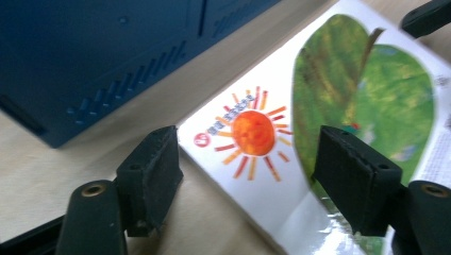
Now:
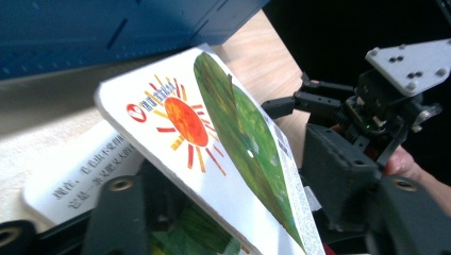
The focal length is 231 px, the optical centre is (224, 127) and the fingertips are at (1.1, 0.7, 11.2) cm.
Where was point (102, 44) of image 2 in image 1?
[194, 32]
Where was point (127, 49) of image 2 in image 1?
[219, 27]
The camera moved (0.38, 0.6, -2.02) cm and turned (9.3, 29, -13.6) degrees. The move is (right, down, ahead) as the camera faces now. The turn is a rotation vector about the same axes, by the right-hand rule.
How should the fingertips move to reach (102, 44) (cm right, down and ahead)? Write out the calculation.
In image 1: (194, 32)
Lens distortion: small
With the camera's turn undone = (194, 32) rotated by (-9.3, -29, 13.6) degrees = (86, 40)
Disparity in x = 86 - 102 = -16 px
Pixels from centre = 86 - 224 = -138 px
Depth = (focal length × move right - pixels from centre × move ahead) / disparity = (231 × 0.38 - (-138) × (-2.02)) / (-16) = (87.78 - 278.76) / (-16) = -190.98 / (-16) = 11.9 cm
Right of the camera = (x - centre x) × depth / focal length = (102 - 224) × 11.9 / 231 = -6.3 cm
Down from the camera = (y - centre y) × depth / focal length = (44 - 127) × 11.9 / 231 = -4.3 cm
From the fingertips = (right, down, depth) - fingertips = (-6.3, -4.3, 11.9) - (1.1, 0.7, 11.2) = (-7.4, -5.0, 0.7) cm
Would the fingertips close on that exact spot? no
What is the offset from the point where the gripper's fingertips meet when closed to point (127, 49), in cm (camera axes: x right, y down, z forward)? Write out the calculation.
In image 1: (219, 27)
Lens distortion: small
With the camera's turn undone = (219, 27) rotated by (-9.3, -29, 13.6) degrees = (118, 47)
Disparity in x = 118 - 127 = -9 px, too small to triangulate
Depth by eye ≈ 14.5 cm
Right of the camera = (x - centre x) × depth / focal length = (127 - 224) × 14.5 / 231 = -6.1 cm
Down from the camera = (y - centre y) × depth / focal length = (49 - 127) × 14.5 / 231 = -4.9 cm
From the fingertips = (right, down, depth) - fingertips = (-6.1, -4.9, 14.5) - (1.1, 0.7, 11.2) = (-7.2, -5.6, 3.3) cm
Would the fingertips close on that exact spot? no
